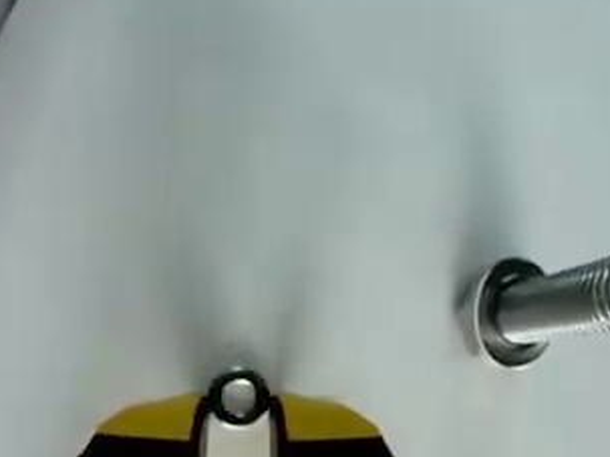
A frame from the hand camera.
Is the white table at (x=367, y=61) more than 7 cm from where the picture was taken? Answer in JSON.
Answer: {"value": true}
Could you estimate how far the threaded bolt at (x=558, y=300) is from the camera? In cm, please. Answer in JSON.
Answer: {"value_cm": 9.8}
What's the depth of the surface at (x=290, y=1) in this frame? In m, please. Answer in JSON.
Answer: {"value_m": 0.167}
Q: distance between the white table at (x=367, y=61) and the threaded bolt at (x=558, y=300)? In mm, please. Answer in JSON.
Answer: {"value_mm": 115}
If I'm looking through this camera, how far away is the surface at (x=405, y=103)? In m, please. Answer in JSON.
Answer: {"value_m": 0.160}
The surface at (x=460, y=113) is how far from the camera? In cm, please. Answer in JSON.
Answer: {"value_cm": 16.3}
